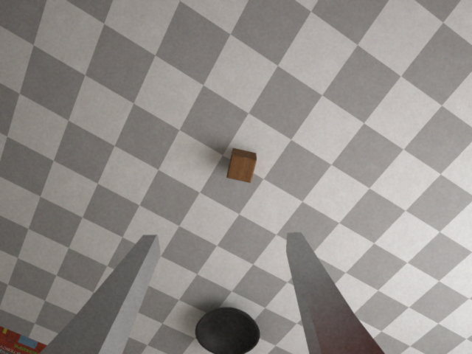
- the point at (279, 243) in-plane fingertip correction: Right by 62 mm and down by 147 mm.
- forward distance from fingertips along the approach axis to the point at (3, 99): 216 mm.
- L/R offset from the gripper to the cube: Right by 11 mm.
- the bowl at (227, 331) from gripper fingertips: 370 mm.
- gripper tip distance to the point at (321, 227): 264 mm.
